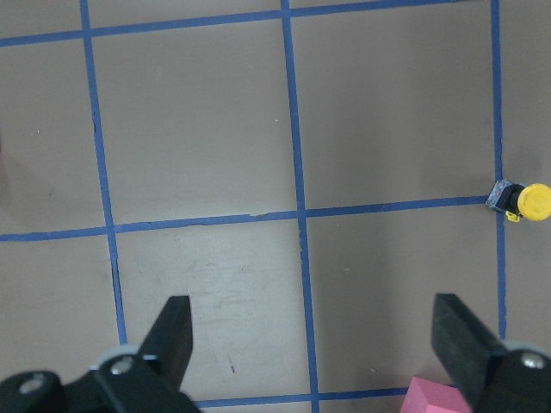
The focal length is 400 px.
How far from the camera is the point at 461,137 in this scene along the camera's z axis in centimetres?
48.0

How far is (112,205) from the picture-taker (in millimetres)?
498

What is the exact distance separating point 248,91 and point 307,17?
0.360 ft

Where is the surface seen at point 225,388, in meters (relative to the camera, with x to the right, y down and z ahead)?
(-0.073, 0.237, 0.519)

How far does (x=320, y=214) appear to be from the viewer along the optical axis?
0.493 metres

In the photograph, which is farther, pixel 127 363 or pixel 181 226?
pixel 181 226

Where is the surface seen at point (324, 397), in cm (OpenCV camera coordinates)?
(5.4, 24.8, 51.7)

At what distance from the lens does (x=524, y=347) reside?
0.504m

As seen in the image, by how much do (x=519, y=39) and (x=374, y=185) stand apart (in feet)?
0.777

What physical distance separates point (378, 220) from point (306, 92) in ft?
0.583

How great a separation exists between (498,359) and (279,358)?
441 mm

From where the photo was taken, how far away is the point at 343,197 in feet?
1.610

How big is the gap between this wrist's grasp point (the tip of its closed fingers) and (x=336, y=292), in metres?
0.355

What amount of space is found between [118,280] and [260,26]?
35.7 centimetres

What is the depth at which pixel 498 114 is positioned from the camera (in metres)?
0.476

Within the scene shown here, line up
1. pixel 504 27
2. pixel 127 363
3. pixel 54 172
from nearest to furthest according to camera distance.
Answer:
pixel 127 363
pixel 504 27
pixel 54 172

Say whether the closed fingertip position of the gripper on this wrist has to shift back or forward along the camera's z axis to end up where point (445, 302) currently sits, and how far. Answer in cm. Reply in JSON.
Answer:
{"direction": "back", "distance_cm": 2.6}

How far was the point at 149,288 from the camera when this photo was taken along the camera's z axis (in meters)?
0.508

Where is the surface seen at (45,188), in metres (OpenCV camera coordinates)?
(-0.294, -0.020, 0.498)

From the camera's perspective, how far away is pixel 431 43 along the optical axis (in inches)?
18.48

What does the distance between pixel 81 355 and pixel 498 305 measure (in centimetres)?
53.3

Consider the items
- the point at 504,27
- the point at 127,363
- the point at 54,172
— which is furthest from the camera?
the point at 54,172

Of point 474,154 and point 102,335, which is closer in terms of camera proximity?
point 474,154

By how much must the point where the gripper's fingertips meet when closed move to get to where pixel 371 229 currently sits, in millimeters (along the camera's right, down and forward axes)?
(98, -9, 335)

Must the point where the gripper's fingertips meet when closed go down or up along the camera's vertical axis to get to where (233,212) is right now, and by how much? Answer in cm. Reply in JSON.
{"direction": "up", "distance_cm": 2.9}

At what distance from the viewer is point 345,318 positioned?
50.6 centimetres

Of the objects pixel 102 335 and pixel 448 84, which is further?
pixel 102 335
